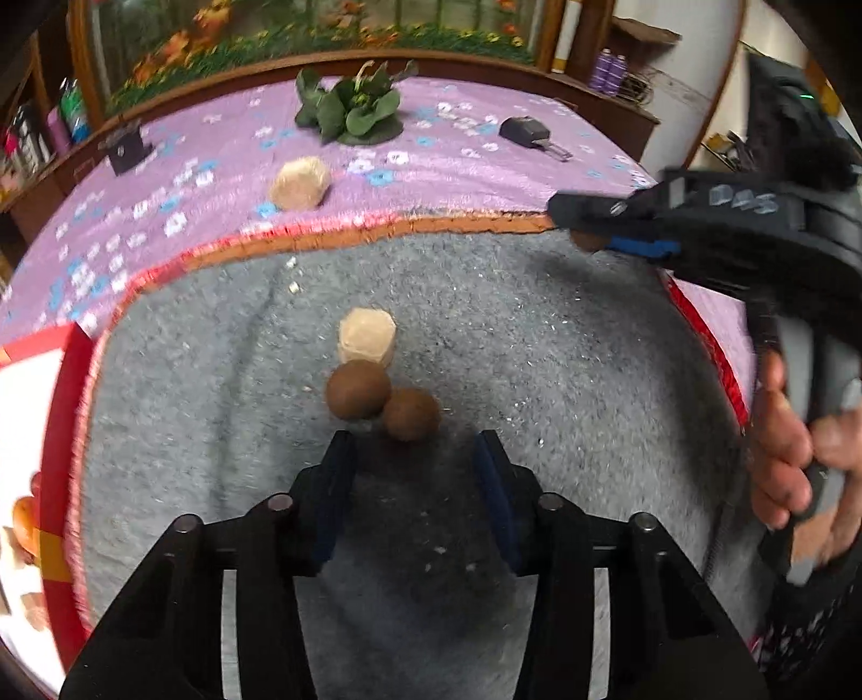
**Question:** If the black key fob at (x=530, y=135) and the pale beige faceted chunk at (x=367, y=337) traded places in a tray, with the black key fob at (x=530, y=135) moving to where the pale beige faceted chunk at (x=367, y=337) is, which way in the image would the black key fob at (x=530, y=135) move, right or left?
**Answer:** left

**Question:** If the pale beige faceted chunk at (x=367, y=337) stays put and the black key fob at (x=530, y=135) is nudged sideways toward it, is the black key fob at (x=530, y=135) nudged right or left?
**Answer:** left

